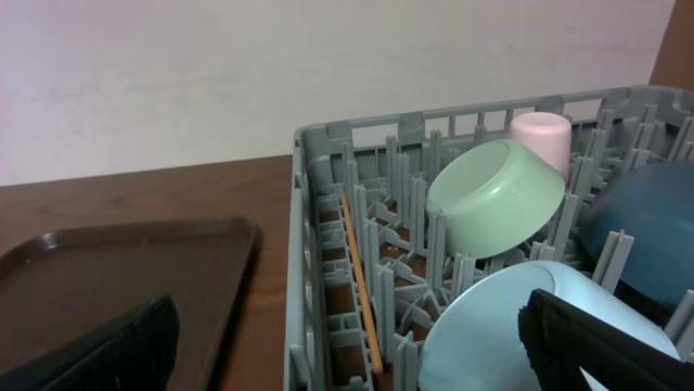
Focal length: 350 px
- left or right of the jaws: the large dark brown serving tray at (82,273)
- left
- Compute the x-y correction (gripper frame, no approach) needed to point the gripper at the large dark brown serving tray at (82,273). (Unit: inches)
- left by 12.1 in and down by 7.1 in
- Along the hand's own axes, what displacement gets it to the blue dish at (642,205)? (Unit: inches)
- right by 8.3 in, down by 1.5 in and forward by 6.0 in
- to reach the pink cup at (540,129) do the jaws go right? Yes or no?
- yes
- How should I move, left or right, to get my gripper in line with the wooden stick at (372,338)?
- right
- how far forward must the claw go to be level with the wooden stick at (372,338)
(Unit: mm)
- approximately 126 mm
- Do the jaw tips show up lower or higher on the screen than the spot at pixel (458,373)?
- higher
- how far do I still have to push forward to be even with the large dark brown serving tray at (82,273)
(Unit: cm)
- approximately 25.8 cm
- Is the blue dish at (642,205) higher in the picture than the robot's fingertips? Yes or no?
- yes
